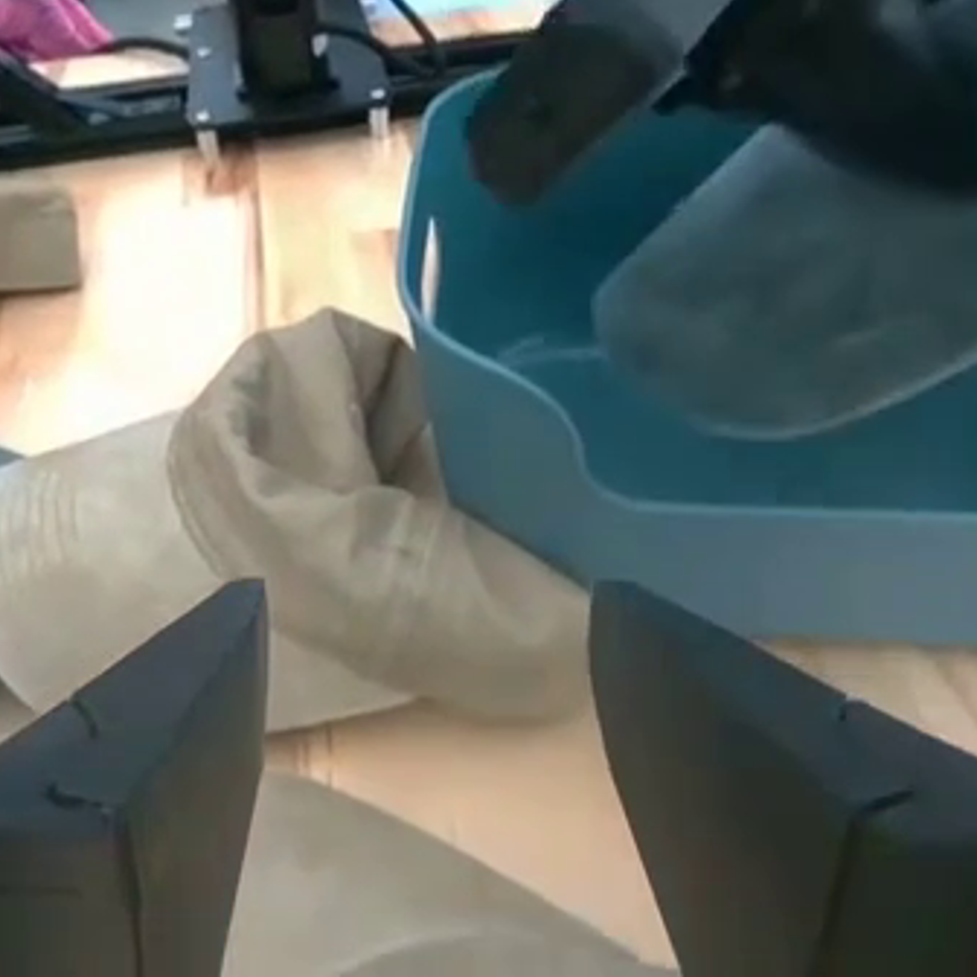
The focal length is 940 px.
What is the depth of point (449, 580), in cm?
25.9
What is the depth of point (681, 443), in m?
0.365
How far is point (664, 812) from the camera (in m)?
0.087
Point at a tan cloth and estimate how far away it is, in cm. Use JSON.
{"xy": [367, 902], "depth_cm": 21.7}
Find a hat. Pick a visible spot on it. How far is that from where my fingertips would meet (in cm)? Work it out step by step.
Where the fingertips would meet: pixel (446, 619), depth ≈ 10.9 cm
Hat: pixel (271, 484), depth ≈ 27.1 cm
Forward = object depth - fingertip depth = 27.1 - 10.9 = 16.2 cm
Right of the fingertips ≈ -3.4 cm
Down from the fingertips ≈ -1.1 cm
Distance = √(forward² + right² + down²) = √(16.2² + (-3.4)² + (-1.1)²) = 16.6 cm
